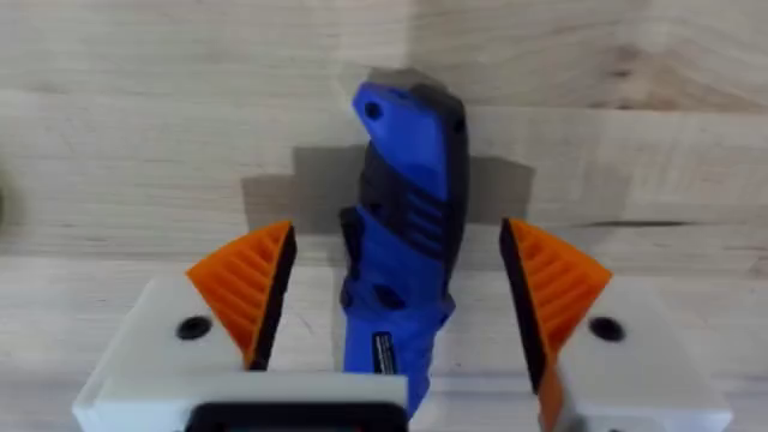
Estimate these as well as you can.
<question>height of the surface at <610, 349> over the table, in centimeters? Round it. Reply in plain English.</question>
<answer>The surface at <610, 349> is 13 cm above the table.</answer>
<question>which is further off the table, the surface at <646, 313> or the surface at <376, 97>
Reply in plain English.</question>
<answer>Of the surface at <646, 313> and the surface at <376, 97>, the surface at <646, 313> is higher.</answer>
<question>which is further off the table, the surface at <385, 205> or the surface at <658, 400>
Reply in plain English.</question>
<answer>The one that's higher is the surface at <658, 400>.</answer>
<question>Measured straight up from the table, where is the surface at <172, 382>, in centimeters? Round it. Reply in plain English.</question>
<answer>Measured up from the table, the surface at <172, 382> is at 14 cm.</answer>
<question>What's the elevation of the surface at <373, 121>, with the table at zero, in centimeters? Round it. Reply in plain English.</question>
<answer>Relative to the table, the height of the surface at <373, 121> is 3 cm.</answer>
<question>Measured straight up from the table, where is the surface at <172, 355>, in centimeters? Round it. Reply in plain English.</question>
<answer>The surface at <172, 355> is 13 cm above the table.</answer>
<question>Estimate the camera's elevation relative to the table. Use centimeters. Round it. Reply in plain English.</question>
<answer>The lens's height over the table is 19 cm.</answer>
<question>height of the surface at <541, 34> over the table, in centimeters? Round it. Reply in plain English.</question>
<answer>Relative to the table, the height of the surface at <541, 34> is 0 cm.</answer>
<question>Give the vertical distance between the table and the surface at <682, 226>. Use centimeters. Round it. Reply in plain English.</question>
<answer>Relative to the table, the height of the surface at <682, 226> is 0 cm.</answer>
